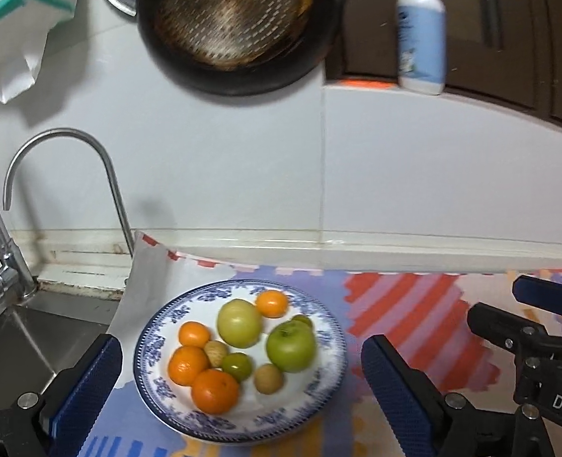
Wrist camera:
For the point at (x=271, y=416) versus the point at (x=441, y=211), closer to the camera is the point at (x=271, y=416).
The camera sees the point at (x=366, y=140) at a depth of 13 inches.
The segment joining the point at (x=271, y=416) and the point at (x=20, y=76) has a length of 19 inches.
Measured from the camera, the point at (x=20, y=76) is 10 inches away.
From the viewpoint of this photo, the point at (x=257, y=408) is 9 inches away.
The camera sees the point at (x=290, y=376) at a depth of 11 inches.
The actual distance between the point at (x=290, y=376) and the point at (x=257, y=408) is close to 2 inches.
